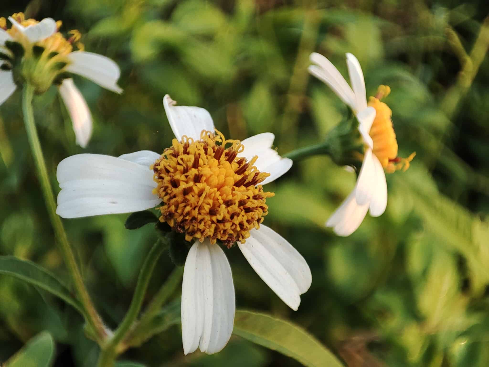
The span of the disc floret at (x=210, y=189) from edge to edge is 0.5in.
The span of the green stem at (x=55, y=218) along its longest direction is 1.1in.
A grasp on the white petal at (x=206, y=299) requires a jaw opening of about 0.2in.
